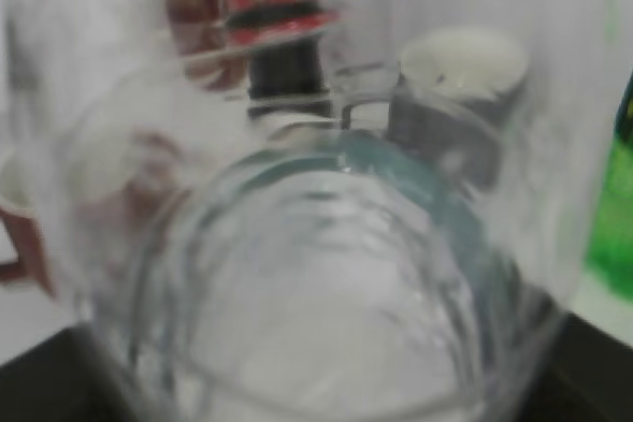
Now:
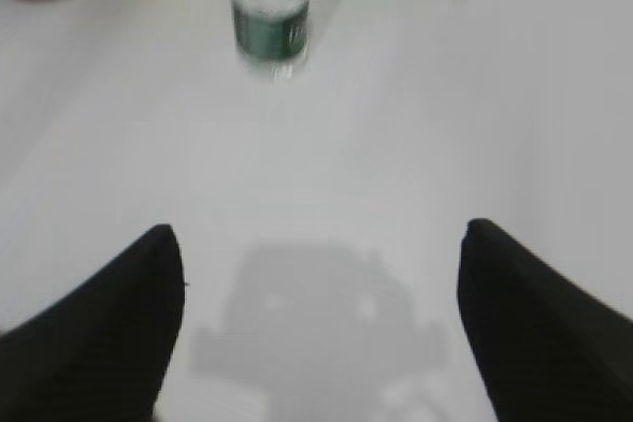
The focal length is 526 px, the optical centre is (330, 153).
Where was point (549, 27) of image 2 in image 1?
out of view
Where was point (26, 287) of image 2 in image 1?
out of view
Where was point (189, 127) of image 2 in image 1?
out of view
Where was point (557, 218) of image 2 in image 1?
out of view
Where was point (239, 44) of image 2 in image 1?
out of view
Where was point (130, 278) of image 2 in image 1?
on the gripper
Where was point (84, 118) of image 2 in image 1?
out of view
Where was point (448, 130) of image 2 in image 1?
out of view
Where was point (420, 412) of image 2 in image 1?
out of view
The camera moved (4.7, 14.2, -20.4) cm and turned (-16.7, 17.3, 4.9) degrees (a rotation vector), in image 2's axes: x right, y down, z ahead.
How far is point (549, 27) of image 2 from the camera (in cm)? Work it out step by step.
Match in image 1: out of view, so can't triangulate
Depth ≈ 46.6 cm
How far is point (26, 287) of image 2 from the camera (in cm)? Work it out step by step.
Match in image 1: out of view, so can't triangulate
Depth ≈ 31.9 cm
